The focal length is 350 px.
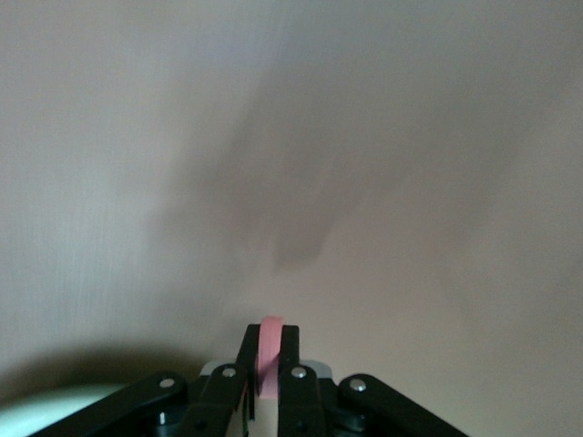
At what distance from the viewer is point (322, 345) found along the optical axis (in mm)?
223

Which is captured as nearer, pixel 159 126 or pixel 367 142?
pixel 159 126

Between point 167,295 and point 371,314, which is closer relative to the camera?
point 167,295

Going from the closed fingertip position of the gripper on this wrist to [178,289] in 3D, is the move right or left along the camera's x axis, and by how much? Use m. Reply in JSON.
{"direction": "left", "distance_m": 0.052}

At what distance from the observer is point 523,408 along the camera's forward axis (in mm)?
288

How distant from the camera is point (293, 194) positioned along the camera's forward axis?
188 millimetres

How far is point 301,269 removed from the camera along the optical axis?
0.203 m

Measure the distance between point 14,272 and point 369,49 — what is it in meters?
0.204

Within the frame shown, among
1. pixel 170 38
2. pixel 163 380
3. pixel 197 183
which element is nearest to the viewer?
pixel 163 380

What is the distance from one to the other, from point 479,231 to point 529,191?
1.63 inches

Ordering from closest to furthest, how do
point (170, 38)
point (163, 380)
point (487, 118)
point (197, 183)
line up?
point (163, 380) < point (170, 38) < point (197, 183) < point (487, 118)

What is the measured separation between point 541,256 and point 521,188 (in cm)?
5.7

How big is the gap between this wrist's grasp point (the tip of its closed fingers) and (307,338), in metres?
0.058

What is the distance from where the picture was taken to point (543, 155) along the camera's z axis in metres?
0.219

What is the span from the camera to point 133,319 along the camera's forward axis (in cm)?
18.8

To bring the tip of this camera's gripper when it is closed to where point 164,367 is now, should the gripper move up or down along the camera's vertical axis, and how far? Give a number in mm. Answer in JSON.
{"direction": "down", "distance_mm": 21}

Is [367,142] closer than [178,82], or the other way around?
[178,82]

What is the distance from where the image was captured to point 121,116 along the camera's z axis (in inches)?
6.21

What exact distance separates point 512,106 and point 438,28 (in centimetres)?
6.6

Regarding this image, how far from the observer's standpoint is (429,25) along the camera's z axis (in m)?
0.178

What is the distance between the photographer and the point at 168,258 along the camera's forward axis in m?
0.182

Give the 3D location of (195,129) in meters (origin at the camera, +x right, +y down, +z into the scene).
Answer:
(-0.047, -0.044, 0.167)

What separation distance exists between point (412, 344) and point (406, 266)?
61 millimetres

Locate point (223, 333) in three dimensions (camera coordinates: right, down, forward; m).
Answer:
(-0.041, 0.064, 0.204)

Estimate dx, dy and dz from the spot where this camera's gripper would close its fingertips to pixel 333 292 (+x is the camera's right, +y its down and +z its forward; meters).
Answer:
(0.034, -0.020, 0.049)

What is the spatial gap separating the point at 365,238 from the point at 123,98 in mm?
143

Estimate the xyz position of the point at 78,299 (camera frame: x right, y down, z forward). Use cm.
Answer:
(-11.0, 3.9, 17.8)
